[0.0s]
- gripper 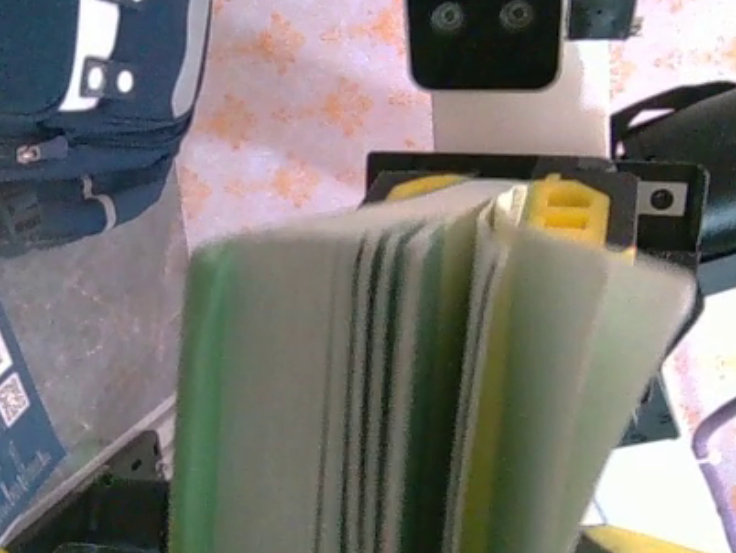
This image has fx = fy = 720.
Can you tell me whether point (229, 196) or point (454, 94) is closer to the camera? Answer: Point (454, 94)
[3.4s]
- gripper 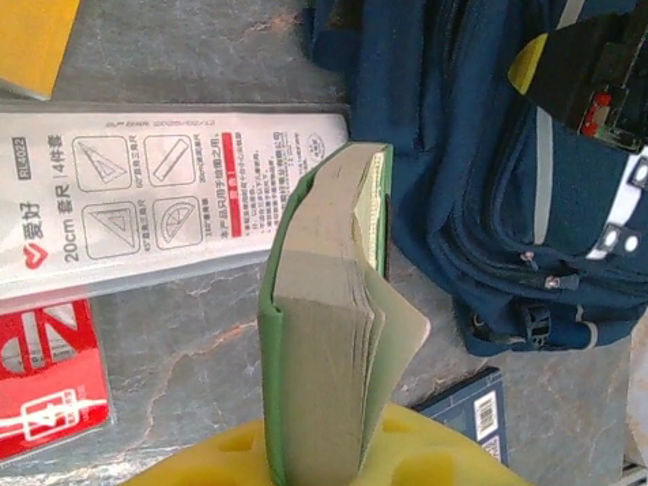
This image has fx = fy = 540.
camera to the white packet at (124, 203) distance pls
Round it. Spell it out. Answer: Ten inches
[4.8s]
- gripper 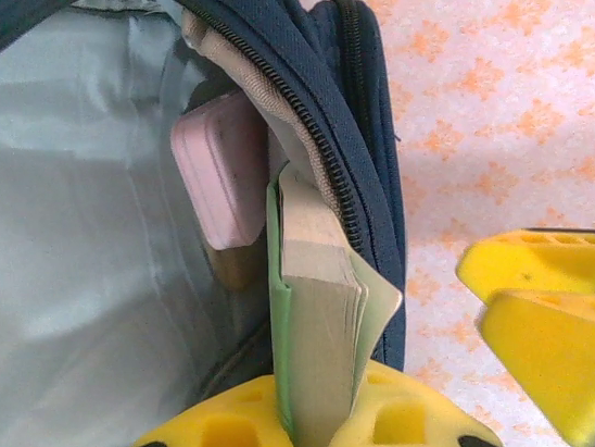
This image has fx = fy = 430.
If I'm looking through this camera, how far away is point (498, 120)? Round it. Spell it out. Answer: Twenty-two inches
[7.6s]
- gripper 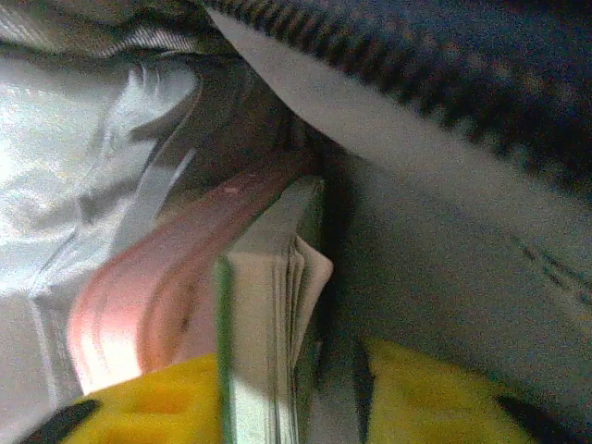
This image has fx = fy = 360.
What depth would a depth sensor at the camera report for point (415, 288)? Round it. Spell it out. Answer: Four inches
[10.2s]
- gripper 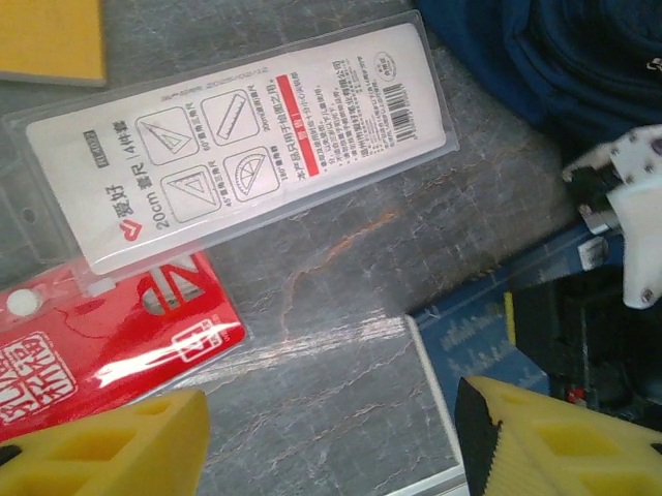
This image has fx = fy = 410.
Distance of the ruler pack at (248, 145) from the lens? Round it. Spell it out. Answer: Eight inches
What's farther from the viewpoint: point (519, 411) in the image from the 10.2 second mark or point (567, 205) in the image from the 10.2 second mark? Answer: Point (567, 205) in the image from the 10.2 second mark
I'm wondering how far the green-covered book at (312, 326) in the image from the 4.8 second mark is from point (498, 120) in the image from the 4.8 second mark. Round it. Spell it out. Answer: Twenty-three inches
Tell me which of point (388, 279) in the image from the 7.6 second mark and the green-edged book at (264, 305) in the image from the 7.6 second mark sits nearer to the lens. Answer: The green-edged book at (264, 305) in the image from the 7.6 second mark
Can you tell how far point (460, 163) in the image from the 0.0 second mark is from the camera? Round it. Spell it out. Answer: Eight inches
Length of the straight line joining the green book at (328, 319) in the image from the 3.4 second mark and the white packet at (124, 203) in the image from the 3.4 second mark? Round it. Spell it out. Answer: Eight inches
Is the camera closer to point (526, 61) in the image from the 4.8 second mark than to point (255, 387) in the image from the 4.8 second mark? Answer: No
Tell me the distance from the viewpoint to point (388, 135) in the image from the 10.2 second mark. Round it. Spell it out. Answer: Nine inches
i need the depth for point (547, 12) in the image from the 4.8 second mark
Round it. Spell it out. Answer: Twenty-one inches
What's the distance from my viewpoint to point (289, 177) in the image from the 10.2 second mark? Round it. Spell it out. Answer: Nine inches
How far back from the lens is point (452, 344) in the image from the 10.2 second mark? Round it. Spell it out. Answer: Eleven inches
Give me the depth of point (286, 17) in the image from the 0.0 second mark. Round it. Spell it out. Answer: Twenty-nine inches
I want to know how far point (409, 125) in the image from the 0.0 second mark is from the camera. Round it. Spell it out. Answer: Twenty-nine inches
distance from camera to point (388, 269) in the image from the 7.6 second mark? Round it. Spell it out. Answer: Four inches
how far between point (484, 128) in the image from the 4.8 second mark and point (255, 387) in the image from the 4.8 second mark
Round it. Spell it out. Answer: Twenty-three inches
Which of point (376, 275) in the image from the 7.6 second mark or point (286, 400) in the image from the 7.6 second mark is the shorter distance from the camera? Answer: Point (286, 400) in the image from the 7.6 second mark
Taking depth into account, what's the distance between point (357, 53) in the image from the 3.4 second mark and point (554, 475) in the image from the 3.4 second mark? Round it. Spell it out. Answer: Eighteen inches
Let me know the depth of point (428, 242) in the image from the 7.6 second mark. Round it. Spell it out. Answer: Three inches
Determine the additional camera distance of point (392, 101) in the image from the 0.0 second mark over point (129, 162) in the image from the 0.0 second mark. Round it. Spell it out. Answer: Nine inches
